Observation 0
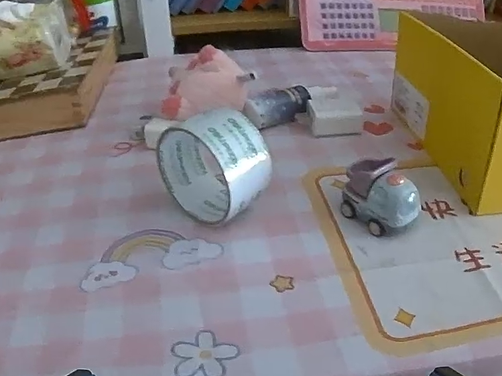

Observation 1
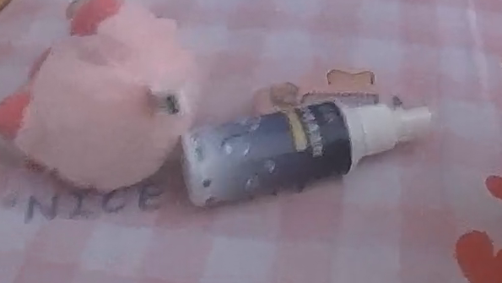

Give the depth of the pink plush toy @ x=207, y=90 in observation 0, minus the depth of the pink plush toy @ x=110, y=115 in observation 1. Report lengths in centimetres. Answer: 22.5cm
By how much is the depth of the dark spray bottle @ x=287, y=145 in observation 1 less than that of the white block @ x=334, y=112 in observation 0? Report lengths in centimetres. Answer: 22.3cm
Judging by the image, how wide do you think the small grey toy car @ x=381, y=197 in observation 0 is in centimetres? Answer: Around 6.2cm
